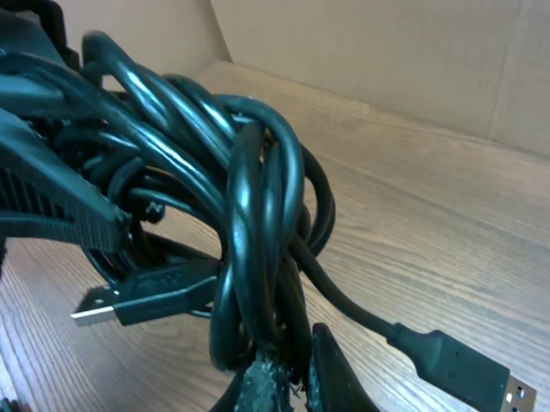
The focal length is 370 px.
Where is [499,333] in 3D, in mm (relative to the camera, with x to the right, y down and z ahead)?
(262, 150, 412)

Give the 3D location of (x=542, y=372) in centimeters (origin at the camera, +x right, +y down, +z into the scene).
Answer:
(29.0, 18.1, 37.6)

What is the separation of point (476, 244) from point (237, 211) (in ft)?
1.64

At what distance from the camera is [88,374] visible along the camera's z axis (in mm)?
535

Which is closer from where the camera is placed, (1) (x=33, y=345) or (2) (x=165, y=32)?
(1) (x=33, y=345)

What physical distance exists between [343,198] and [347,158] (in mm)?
92

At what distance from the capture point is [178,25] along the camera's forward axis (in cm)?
92.2

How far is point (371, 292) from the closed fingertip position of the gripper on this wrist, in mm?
421

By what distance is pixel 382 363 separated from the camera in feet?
1.41

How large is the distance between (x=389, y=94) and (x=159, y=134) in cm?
67.0

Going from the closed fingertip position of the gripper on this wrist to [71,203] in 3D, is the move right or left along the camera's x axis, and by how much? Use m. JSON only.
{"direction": "left", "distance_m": 0.066}

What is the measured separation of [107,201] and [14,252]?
77.8cm

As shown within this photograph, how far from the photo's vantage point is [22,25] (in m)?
0.13

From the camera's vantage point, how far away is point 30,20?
147 millimetres

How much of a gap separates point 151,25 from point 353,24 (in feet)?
1.63

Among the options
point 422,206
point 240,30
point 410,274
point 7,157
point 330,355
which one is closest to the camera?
point 330,355

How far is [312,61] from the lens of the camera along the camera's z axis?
2.539ft

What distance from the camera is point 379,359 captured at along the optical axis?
0.43 m

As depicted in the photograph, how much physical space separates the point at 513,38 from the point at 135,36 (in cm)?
76.6

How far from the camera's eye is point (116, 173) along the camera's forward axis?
0.365 feet

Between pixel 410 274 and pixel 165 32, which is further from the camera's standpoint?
pixel 165 32

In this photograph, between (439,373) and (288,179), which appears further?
(439,373)

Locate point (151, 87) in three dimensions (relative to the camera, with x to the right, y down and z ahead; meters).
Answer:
(-0.030, -0.030, 0.095)

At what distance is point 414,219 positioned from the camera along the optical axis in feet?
1.77

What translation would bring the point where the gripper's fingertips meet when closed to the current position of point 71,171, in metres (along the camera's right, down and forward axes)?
(-0.066, -0.044, 0.017)

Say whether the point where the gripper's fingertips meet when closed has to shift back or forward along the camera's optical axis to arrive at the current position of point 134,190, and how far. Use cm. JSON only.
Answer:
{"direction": "forward", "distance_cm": 1.8}

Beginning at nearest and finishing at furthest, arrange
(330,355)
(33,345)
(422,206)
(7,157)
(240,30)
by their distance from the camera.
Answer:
(330,355), (7,157), (422,206), (33,345), (240,30)
